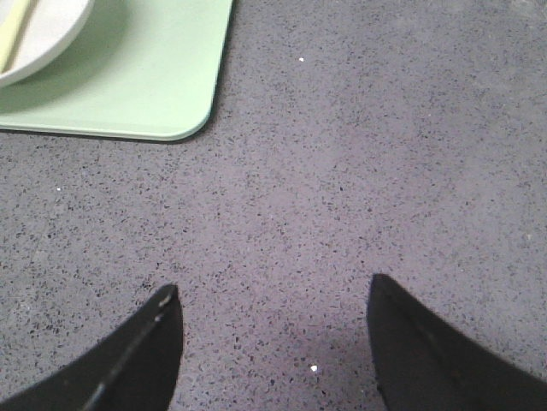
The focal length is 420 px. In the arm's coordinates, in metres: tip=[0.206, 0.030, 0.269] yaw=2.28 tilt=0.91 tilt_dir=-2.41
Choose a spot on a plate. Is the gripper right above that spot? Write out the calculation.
Plate: pixel (55, 21)
Going straight down, the gripper lands at: (291, 390)
Gap right in the image: about -0.215 m
Gap up in the image: about 0.325 m
Image right, in the arm's axes = (cos(yaw), sin(yaw)) = (cos(2.28), sin(2.28)) = (-0.651, 0.759)
Image up, in the arm's axes = (-sin(yaw), cos(yaw)) = (-0.759, -0.651)
Move = gap right * image right + gap up * image up = -0.215 * (-0.651, 0.759) + 0.325 * (-0.759, -0.651) = (-0.107, -0.375) m
Goal = tip + move = (0.206, 0.030) + (-0.107, -0.375) = (0.099, -0.345) m
Distance to move = sqrt((-0.107)^2 + (-0.375)^2) = 0.390 m
Lined up (within 0.02 m)? 0.390 >= 0.02, so no
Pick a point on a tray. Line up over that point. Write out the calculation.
Tray: pixel (135, 77)
Going straight down, the gripper lands at: (291, 390)
Gap right in the image: about -0.131 m
Gap up in the image: about 0.257 m
Image right, in the arm's axes = (cos(yaw), sin(yaw)) = (cos(2.28), sin(2.28)) = (-0.651, 0.759)
Image up, in the arm's axes = (-sin(yaw), cos(yaw)) = (-0.759, -0.651)
Move = gap right * image right + gap up * image up = -0.131 * (-0.651, 0.759) + 0.257 * (-0.759, -0.651) = (-0.110, -0.267) m
Goal = tip + move = (0.206, 0.030) + (-0.110, -0.267) = (0.096, -0.237) m
Distance to move = sqrt((-0.110)^2 + (-0.267)^2) = 0.289 m
Lined up already (within 0.02 m)? 0.289 >= 0.02, so no
